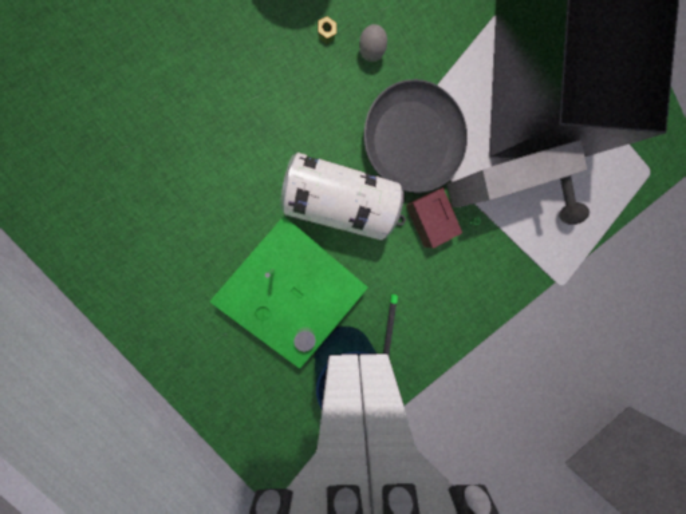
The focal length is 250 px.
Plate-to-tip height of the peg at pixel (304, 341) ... 0.5 inches
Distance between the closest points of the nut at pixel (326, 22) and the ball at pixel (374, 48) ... 1.1 inches
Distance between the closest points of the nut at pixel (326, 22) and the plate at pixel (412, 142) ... 3.4 inches
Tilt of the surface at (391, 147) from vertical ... 90 degrees
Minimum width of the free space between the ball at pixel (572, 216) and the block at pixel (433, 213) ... 6.1 inches
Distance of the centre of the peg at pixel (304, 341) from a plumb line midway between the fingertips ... 2.6 inches
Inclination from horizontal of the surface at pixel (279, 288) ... 0 degrees
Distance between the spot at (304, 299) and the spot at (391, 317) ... 4.7 inches
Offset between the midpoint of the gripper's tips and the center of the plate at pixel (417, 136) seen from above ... 8.1 inches
